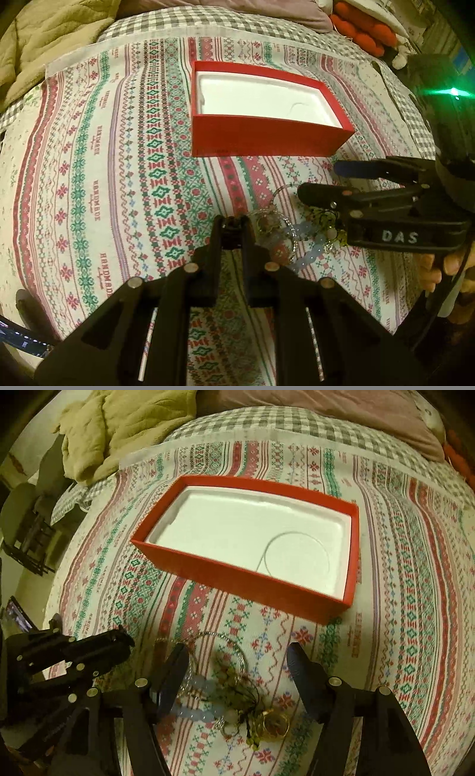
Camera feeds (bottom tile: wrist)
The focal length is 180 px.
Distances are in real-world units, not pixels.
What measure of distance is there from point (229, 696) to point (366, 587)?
0.157m

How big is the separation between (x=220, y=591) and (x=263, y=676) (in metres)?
0.085

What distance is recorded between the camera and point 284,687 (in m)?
0.131

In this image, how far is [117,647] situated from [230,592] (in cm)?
10.9

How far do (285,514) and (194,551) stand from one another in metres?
0.085

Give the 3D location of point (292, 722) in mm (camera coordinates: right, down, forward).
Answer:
(45, 101, 121)

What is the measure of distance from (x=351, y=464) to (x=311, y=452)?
6.5cm

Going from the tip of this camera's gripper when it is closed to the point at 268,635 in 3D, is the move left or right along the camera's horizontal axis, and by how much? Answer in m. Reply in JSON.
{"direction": "right", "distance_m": 0.023}

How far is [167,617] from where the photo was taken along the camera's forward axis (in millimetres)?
169

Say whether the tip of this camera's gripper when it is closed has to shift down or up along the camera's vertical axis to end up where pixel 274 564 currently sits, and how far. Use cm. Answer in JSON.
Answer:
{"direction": "up", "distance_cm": 6.2}

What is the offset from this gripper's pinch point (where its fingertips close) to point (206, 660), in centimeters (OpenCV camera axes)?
(-2.8, 1.6, 2.1)

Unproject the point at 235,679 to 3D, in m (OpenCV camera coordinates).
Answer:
(-0.002, 0.067, 0.141)

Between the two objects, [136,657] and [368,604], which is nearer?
[368,604]

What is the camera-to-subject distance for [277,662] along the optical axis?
0.456 ft

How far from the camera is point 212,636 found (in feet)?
0.509

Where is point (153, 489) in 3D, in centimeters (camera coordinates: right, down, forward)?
(-14.2, -18.3, 24.3)

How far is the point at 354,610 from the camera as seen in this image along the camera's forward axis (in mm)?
139

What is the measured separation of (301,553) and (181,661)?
0.376 ft

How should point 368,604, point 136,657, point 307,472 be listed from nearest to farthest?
1. point 368,604
2. point 136,657
3. point 307,472

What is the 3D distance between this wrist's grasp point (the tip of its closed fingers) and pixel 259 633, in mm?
28

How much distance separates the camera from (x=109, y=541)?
0.746ft

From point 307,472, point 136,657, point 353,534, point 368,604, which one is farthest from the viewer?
point 307,472

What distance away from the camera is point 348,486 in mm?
179

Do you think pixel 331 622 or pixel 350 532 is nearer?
pixel 350 532

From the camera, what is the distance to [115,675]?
0.156 meters

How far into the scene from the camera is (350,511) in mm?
121

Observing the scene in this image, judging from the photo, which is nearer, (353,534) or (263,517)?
(353,534)
